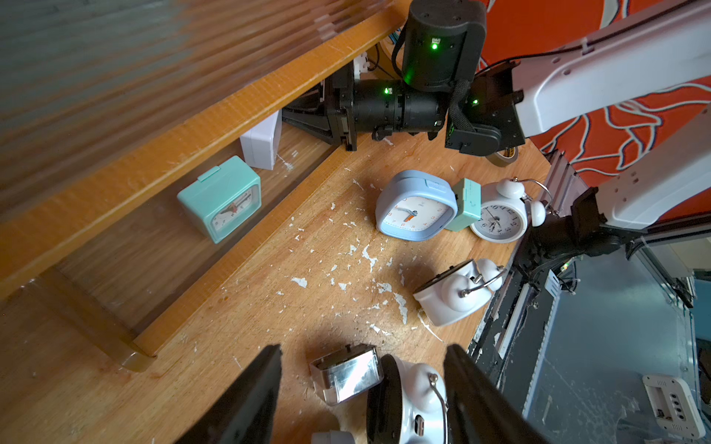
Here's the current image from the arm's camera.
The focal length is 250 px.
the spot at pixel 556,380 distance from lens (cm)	39.9
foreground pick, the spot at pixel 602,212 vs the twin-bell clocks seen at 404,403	twin-bell clocks seen at 404,403
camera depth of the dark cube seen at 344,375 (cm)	22.3
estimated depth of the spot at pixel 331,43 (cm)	20.8
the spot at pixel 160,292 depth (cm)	23.3
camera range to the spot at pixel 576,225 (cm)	41.7
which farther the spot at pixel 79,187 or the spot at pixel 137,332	spot at pixel 137,332
